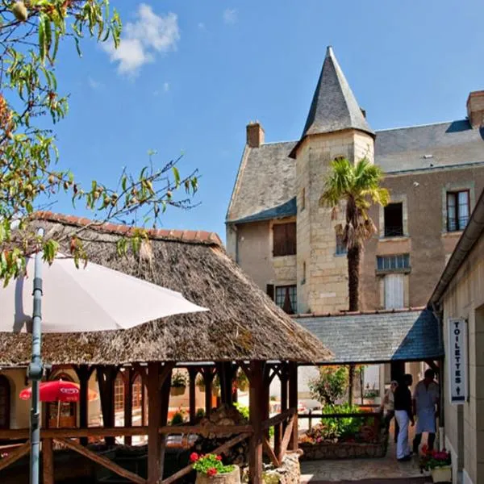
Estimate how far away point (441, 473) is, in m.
10.20
